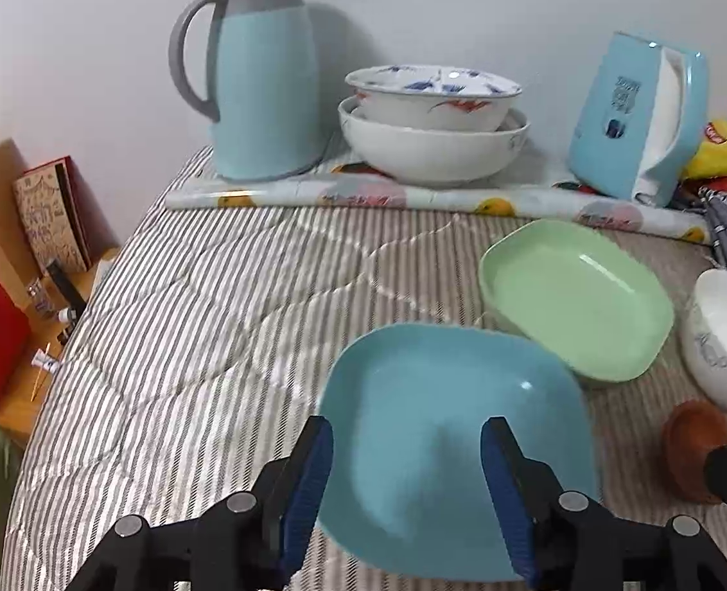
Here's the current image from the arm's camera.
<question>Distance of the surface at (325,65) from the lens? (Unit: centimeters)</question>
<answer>It's 44.1 centimeters away.</answer>
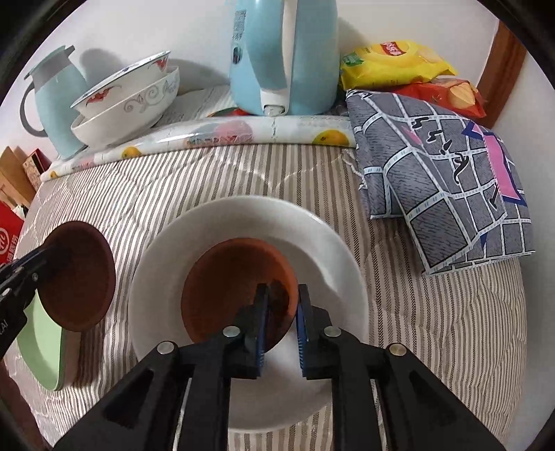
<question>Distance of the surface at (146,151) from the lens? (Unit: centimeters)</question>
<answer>It's 21.0 centimeters away.</answer>
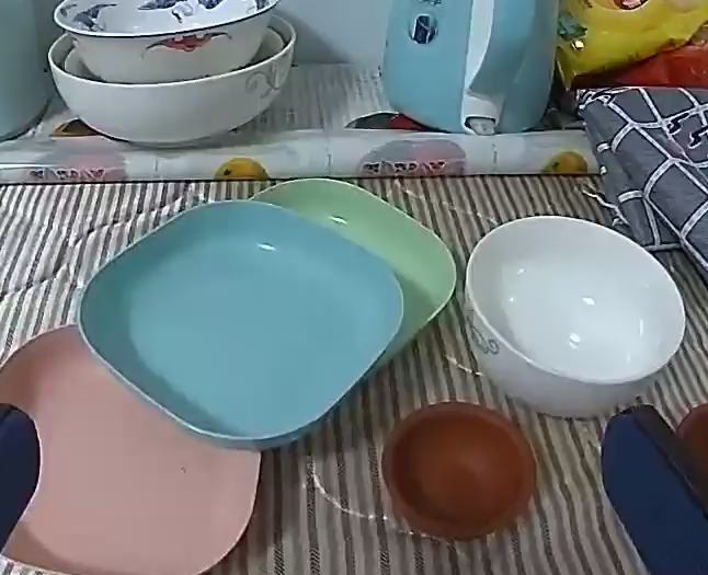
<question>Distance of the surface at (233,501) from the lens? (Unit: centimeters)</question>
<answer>It's 29.2 centimeters away.</answer>
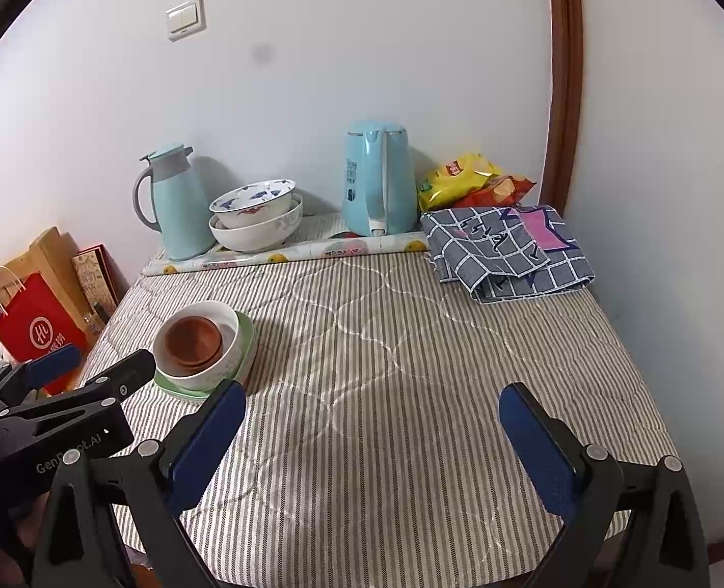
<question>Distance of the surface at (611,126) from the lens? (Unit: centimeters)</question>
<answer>It's 39.6 centimeters away.</answer>
